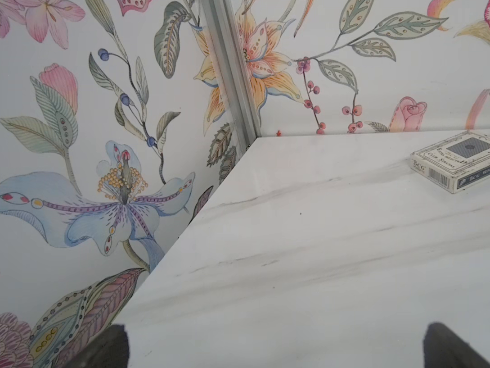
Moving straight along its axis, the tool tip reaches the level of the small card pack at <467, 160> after 23.6 centimeters.
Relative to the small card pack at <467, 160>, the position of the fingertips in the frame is lower.
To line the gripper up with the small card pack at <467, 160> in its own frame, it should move 20.6 centimeters to the right and 5.1 centimeters down.
